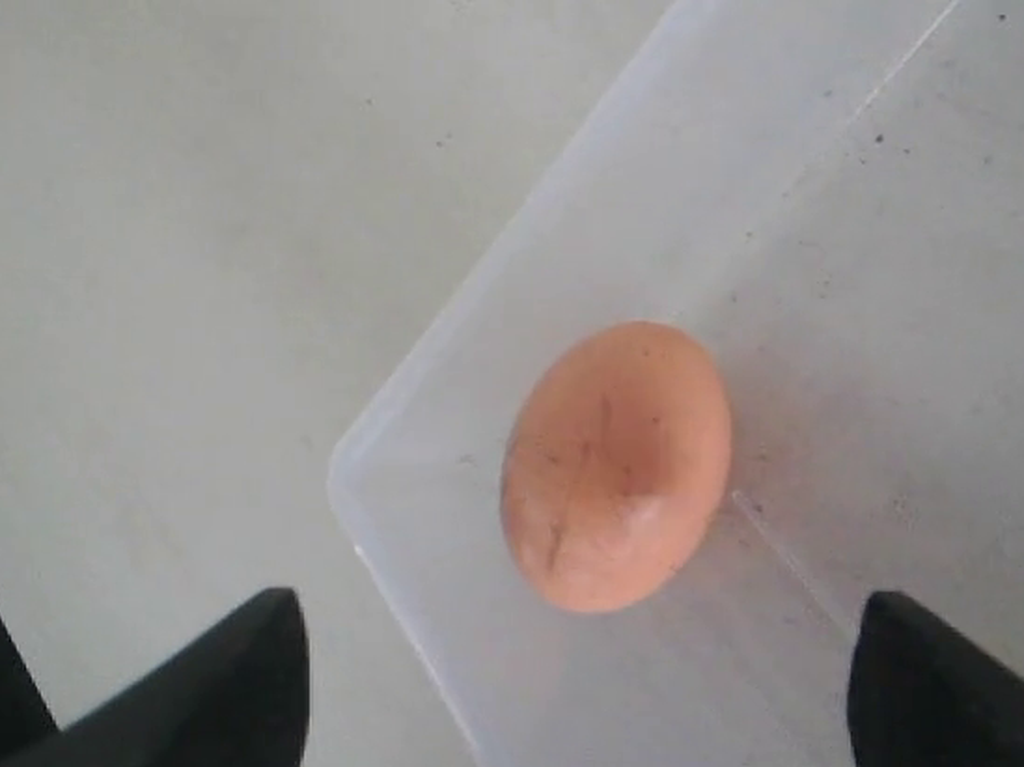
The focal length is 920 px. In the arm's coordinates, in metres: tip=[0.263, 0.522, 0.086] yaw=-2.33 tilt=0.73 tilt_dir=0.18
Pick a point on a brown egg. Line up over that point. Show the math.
Brown egg: pixel (616, 465)
Where the gripper would land: (810, 588)
Error right in the picture: about -0.017 m
Error up in the picture: about 0.024 m
Picture right, in the arm's axes = (cos(yaw), sin(yaw)) = (cos(-2.33), sin(-2.33)) = (-0.688, -0.725)
Picture up, in the arm's axes = (-sin(yaw), cos(yaw)) = (0.725, -0.688)
Move = error right * picture right + error up * picture up = -0.017 * (-0.688, -0.725) + 0.024 * (0.725, -0.688) = (0.029, -0.004) m
Target = tip + move = (0.263, 0.522) + (0.029, -0.004) = (0.292, 0.518) m
Distance to move = sqrt(0.029^2 + (-0.004)^2) = 0.029 m
Lined up already (within 0.02 m)? 0.029 >= 0.02, so no
